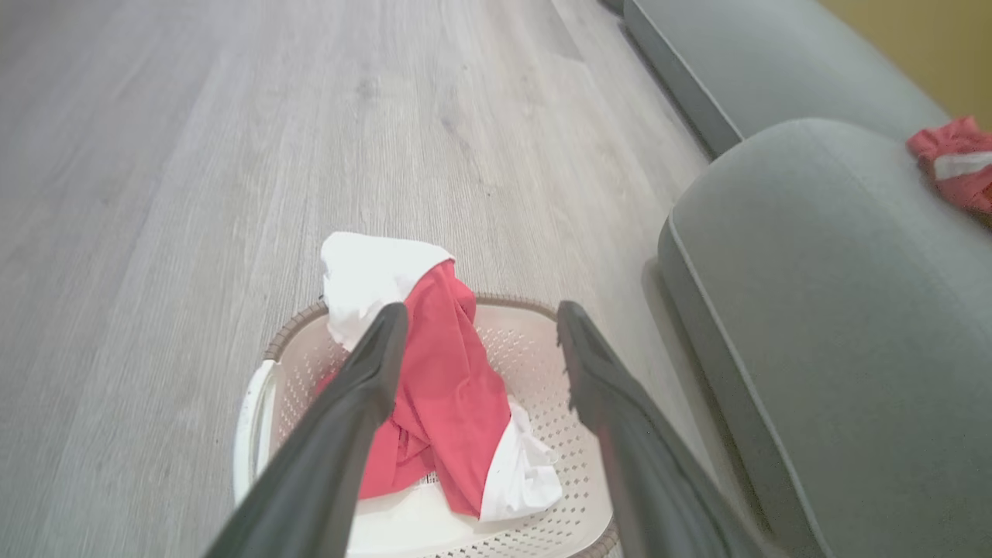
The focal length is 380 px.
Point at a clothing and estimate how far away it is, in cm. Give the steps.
Location: (442, 387)
Edges: (412, 240), (465, 514)
Size in pixels = sqrt((465 - 412)**2 + (514 - 240)**2) = 279 px
Physical size ~ 29.1 cm
Distance from the camera = focal length * physical size / size in pixels = 380 * 29.1 / 279 = 39.6 cm
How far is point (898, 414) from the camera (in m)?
0.344
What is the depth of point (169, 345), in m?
0.410
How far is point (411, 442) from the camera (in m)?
0.394
